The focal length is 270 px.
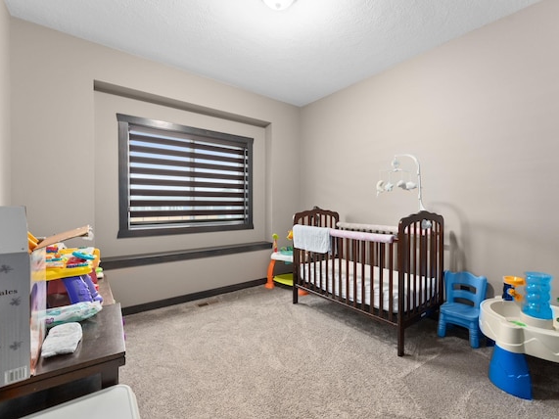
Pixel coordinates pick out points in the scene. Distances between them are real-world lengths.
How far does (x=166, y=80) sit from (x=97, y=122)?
0.74 meters

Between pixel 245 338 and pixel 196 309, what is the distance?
80 cm

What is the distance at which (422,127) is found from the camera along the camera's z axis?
2.38 meters

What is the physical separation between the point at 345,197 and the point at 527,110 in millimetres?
1739

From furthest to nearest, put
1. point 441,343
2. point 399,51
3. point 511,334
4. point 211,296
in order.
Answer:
point 211,296
point 399,51
point 441,343
point 511,334

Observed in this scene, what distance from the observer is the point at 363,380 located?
5.06 feet

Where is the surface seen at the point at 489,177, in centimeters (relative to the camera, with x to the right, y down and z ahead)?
(161, -24, 199)

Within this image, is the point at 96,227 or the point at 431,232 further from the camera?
the point at 96,227

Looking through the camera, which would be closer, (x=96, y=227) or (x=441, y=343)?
(x=441, y=343)

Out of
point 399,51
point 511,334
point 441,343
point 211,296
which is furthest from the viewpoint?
point 211,296

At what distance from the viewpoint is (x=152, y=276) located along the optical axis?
2674 millimetres

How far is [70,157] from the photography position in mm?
2286

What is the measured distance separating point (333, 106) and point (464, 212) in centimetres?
191

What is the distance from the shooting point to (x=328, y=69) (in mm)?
2686

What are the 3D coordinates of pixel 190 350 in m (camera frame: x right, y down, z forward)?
(-0.62, 0.99, 1.92)

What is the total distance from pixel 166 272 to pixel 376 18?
2.83 meters

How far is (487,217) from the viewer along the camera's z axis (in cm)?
200

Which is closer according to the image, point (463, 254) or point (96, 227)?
point (463, 254)

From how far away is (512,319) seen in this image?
5.18 ft

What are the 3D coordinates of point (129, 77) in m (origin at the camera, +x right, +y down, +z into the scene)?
(-1.35, -1.19, 2.51)

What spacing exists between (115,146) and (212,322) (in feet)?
6.10

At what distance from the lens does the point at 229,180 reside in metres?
3.39

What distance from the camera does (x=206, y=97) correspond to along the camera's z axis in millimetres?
2935
